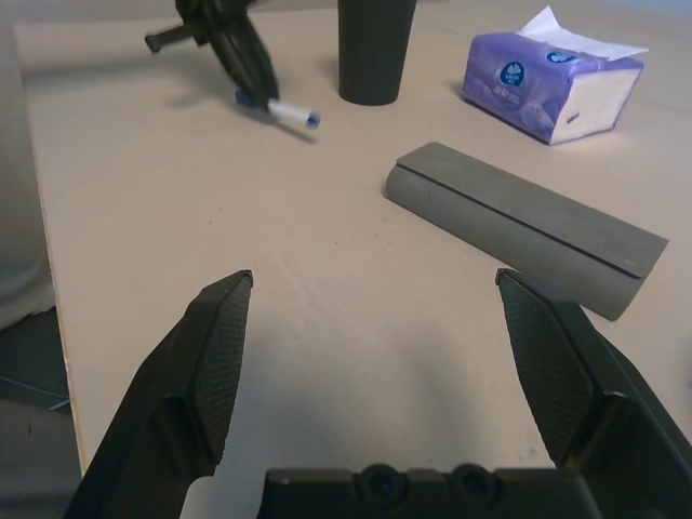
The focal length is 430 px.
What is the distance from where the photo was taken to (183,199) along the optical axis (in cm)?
29.1

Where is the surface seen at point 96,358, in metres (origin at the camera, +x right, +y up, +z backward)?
(-0.113, -0.046, -0.195)

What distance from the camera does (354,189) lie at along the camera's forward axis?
31.1cm

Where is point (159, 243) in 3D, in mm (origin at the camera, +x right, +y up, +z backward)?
(-109, 10, -256)

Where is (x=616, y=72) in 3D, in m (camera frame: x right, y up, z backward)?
(0.237, 0.161, -0.361)

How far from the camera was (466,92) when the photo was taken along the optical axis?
1.451 ft

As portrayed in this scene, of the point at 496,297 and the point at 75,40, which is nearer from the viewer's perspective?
the point at 496,297

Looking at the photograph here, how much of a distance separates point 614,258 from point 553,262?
1.13 inches

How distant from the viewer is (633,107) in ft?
1.50

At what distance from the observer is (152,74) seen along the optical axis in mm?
464

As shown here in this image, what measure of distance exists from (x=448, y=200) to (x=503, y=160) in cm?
12.3

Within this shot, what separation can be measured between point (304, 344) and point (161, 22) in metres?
0.62

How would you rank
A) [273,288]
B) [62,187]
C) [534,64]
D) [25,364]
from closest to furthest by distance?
[273,288]
[62,187]
[534,64]
[25,364]

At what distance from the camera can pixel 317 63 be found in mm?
523

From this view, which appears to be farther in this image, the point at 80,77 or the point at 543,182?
the point at 80,77

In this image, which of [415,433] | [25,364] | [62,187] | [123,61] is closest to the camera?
[415,433]

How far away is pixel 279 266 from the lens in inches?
9.69

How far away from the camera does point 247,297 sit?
0.13 metres

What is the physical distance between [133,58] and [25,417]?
1.304 feet

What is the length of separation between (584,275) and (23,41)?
2.170 feet

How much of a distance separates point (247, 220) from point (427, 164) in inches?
4.90

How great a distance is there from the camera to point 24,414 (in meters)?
0.36

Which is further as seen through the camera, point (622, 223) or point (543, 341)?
point (622, 223)
